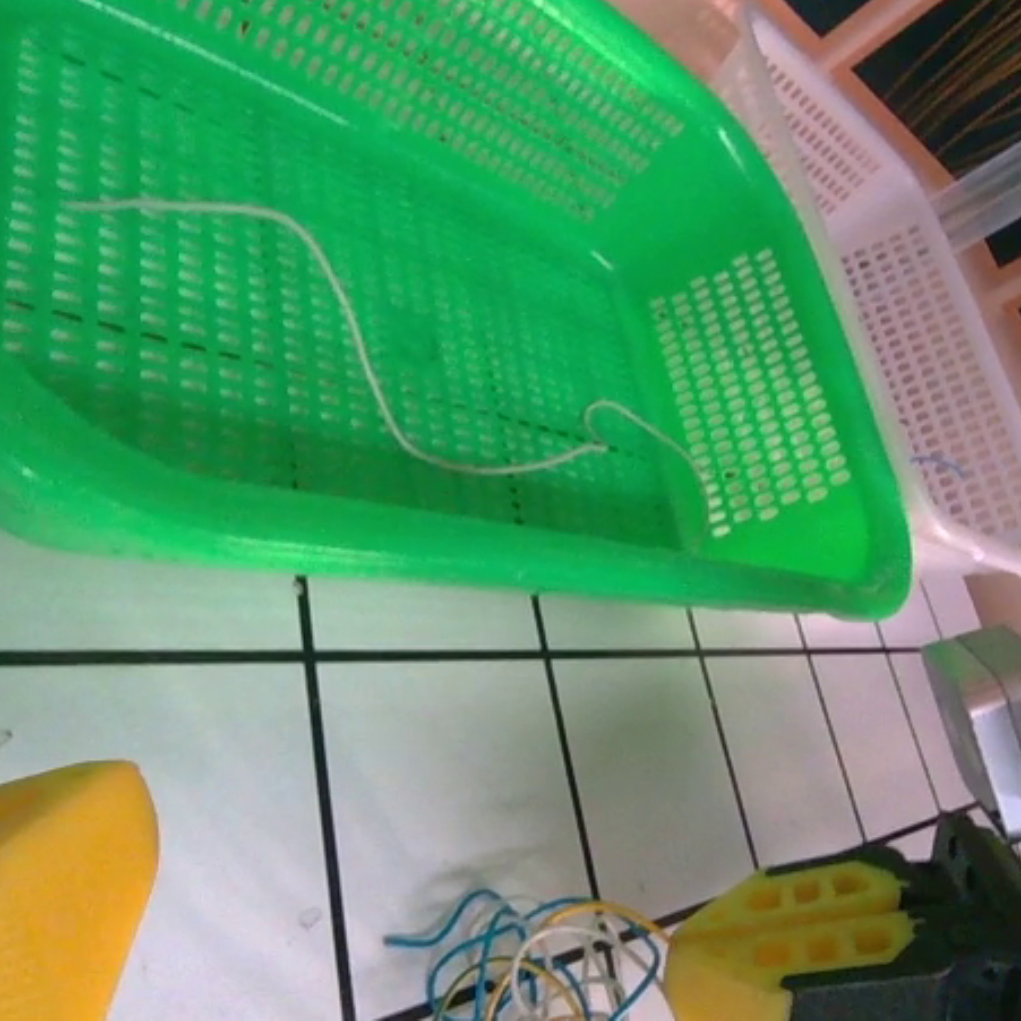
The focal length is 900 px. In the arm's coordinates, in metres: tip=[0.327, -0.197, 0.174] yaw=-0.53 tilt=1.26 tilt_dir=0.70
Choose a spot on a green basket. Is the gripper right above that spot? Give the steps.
Green basket: at (551, 227)
Where the gripper would land: (20, 978)
Gap right in the picture ≈ 0.121 m
Gap up in the picture ≈ 0.345 m
Picture right, in the arm's axes = (cos(yaw), sin(yaw)) = (cos(-0.53), sin(-0.53)) = (0.863, -0.506)
Picture up, in the arm's axes = (-sin(yaw), cos(yaw)) = (0.506, 0.863)
Move = gap right × picture right + gap up × picture up = 0.121 × (0.863, -0.506) + 0.345 × (0.506, 0.863) = (0.279, 0.237) m
Goal = tip + move = (0.327, -0.197) + (0.279, 0.237) = (0.606, 0.040) m
Length of the move = √(0.279² + 0.237²) = 0.366 m
Lined up (within 0.02 m)? 0.366 ≥ 0.02, so no
